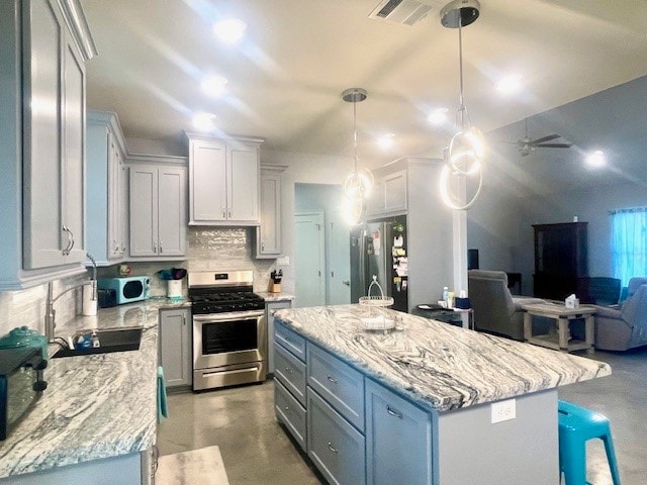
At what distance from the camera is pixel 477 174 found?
2256 millimetres

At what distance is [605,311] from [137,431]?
5926mm

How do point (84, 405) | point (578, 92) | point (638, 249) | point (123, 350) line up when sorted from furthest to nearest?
point (638, 249)
point (578, 92)
point (123, 350)
point (84, 405)

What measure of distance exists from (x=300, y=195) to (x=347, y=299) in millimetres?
1919

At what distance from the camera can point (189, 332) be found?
3.87 metres

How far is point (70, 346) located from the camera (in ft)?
7.32

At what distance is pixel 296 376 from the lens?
8.80ft

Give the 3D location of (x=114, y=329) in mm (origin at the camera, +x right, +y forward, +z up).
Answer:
(-1446, 2697, -606)

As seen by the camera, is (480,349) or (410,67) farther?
(410,67)

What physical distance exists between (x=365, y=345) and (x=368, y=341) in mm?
94

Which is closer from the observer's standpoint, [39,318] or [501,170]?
[39,318]

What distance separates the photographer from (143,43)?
90.4 inches

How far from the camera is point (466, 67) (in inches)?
105

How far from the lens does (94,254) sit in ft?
9.66

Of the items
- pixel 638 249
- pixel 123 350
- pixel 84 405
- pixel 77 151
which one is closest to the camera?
pixel 84 405

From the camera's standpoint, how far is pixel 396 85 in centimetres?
296

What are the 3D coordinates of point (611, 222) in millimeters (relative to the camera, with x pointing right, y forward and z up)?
(5792, 7844, 397)

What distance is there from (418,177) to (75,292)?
137 inches

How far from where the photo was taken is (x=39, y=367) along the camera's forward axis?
1.37 m

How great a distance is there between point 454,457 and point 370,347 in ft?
2.20

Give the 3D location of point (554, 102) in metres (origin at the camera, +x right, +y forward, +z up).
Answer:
(1.97, 3.32, 1.20)

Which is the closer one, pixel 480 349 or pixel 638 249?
pixel 480 349

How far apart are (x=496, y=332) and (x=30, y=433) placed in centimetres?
614
